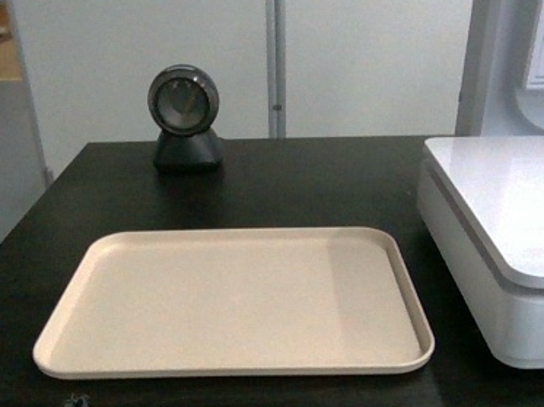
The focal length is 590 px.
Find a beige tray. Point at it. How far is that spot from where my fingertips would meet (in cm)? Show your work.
Where the fingertips would meet: at (323, 404), depth ≈ 10.0 cm
Beige tray: at (267, 302), depth ≈ 50.7 cm
Ahead = object depth − fingertip depth = 50.7 − 10.0 = 40.7 cm
Right of the fingertips ≈ -1.3 cm
Down from the fingertips ≈ 0.4 cm
Distance = √(ahead² + right² + down²) = √(40.7² + (-1.3)² + 0.4²) = 40.7 cm
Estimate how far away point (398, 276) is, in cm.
53.0
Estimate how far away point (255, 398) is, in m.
0.408
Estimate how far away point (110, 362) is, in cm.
44.3
